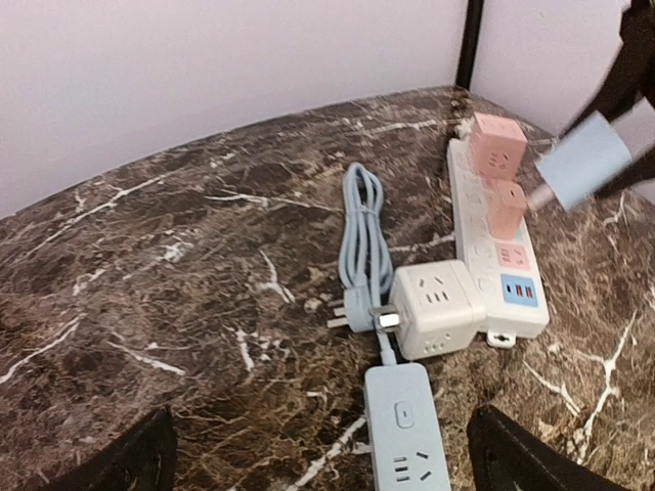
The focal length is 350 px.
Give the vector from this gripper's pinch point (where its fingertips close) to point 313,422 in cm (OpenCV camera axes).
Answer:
(-0.6, 7.1, 13.5)

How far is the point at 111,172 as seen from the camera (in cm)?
47.2

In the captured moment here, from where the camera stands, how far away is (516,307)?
25.7 centimetres

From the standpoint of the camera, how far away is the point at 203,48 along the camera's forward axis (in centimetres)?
46.6

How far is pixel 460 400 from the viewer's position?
0.768 ft

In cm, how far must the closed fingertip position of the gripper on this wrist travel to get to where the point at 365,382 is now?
13.8

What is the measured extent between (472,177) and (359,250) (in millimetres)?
188

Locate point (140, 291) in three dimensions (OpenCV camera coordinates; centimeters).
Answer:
(-17.4, 4.3, 31.1)

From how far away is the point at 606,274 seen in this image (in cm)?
31.6

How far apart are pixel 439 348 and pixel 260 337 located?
0.467 ft

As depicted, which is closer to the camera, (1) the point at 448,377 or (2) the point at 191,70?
(1) the point at 448,377

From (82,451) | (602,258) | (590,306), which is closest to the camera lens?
(82,451)

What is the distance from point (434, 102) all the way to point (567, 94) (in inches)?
12.09

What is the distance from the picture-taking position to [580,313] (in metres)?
0.281

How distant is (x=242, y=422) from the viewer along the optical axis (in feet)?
0.741

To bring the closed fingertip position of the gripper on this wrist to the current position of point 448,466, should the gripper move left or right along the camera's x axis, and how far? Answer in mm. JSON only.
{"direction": "right", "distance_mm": 87}

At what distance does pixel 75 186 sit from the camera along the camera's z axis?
45.0 centimetres

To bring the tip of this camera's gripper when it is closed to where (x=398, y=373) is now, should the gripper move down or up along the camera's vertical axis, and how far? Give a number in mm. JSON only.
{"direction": "down", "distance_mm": 33}

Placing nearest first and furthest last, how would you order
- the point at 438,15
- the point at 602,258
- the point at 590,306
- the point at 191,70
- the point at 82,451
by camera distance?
the point at 82,451, the point at 590,306, the point at 602,258, the point at 191,70, the point at 438,15

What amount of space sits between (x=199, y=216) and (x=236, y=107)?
10.40 inches

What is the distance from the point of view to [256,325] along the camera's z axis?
286 mm

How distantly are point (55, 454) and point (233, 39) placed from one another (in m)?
0.578

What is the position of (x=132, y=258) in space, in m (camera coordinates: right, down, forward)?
(-0.201, 0.012, 0.342)

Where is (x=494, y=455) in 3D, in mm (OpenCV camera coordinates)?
(48, 57, 76)

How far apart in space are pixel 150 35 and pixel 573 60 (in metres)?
0.782

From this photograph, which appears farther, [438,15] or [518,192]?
[438,15]

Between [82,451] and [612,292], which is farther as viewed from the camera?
[612,292]
